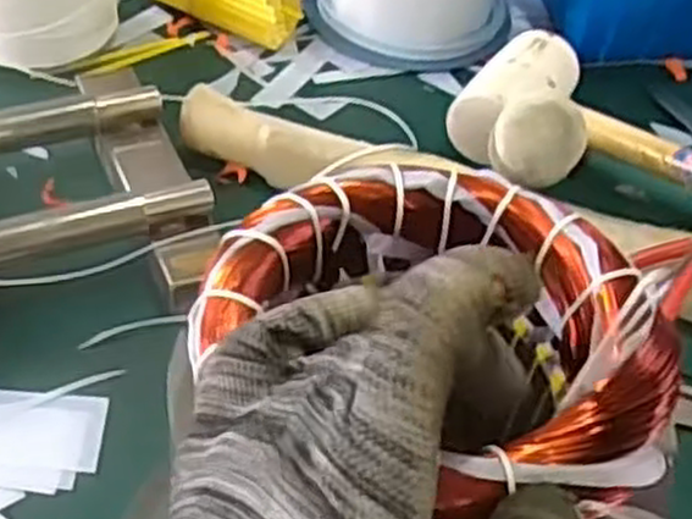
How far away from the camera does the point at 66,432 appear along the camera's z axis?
1.441 feet

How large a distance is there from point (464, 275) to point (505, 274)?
12 millimetres

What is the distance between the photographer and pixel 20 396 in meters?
0.453

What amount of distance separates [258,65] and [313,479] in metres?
0.498

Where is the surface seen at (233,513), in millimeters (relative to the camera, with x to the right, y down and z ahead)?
(-25, 57, 208)

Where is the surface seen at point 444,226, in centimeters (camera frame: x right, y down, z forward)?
(3.1, -1.0, 31.7)

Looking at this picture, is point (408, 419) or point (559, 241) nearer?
point (408, 419)

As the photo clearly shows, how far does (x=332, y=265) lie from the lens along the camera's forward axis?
0.312m

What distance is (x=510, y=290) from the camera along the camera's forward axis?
0.701ft

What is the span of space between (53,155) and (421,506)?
0.446 m

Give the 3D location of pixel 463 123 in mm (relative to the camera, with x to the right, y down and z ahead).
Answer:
(68, -80, 597)

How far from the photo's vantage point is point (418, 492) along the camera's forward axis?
0.650 feet

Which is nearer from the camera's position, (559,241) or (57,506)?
(559,241)

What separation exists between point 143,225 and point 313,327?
0.267 m

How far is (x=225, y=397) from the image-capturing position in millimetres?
240

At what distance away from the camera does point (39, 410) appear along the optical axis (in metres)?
0.447

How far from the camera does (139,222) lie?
1.625 feet

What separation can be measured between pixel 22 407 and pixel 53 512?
0.061 metres

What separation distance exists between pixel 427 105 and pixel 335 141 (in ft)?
0.367

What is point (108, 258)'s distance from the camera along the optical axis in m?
0.493

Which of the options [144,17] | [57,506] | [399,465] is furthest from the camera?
[144,17]

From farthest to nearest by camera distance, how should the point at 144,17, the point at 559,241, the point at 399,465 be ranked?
1. the point at 144,17
2. the point at 559,241
3. the point at 399,465
